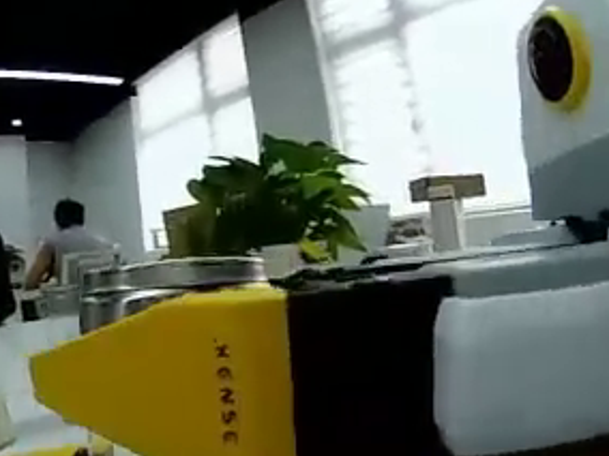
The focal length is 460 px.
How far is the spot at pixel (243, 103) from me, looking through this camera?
3.26 m
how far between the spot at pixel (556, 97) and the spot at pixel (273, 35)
3.15 m
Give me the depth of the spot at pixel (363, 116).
2.61 m
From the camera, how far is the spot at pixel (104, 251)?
2.62 m
